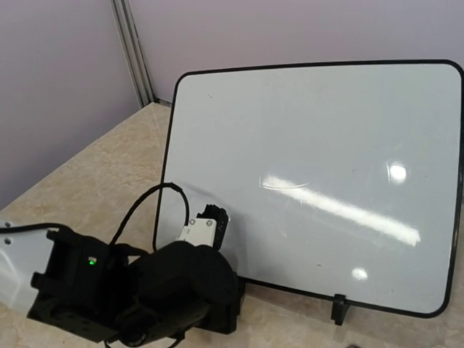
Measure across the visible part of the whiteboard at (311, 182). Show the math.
Physical span: about 29.9 cm
Opposite edges: (311, 295), (313, 63)
Span in pixels = sqrt((313 - 311)^2 + (295 - 63)^2) = 232 px
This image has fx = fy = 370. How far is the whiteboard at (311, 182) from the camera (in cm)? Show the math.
Distance from the camera = focal length * physical span / span in pixels = 370 * 29.9 / 232 = 47.7 cm
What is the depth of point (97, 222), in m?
0.644
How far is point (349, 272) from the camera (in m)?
0.428
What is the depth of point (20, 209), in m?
0.698
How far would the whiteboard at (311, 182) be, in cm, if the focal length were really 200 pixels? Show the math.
Distance from the camera = focal length * physical span / span in pixels = 200 * 29.9 / 232 = 25.8 cm
